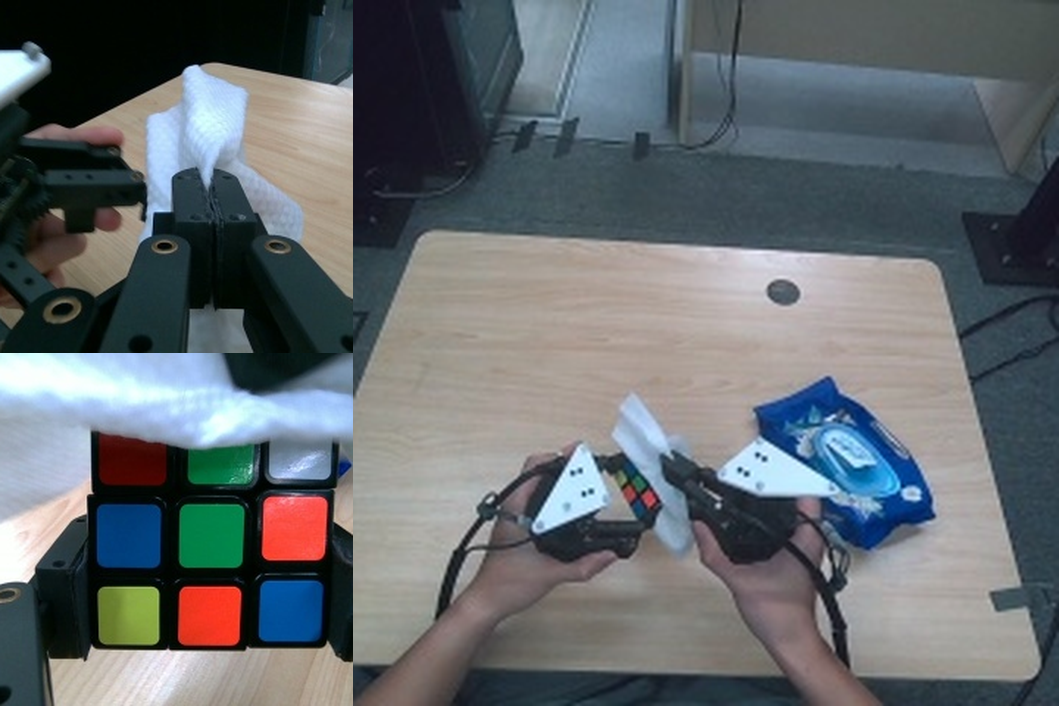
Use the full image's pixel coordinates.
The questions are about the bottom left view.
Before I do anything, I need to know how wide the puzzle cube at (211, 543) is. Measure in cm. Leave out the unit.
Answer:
6.1
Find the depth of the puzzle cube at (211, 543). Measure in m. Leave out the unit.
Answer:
0.081
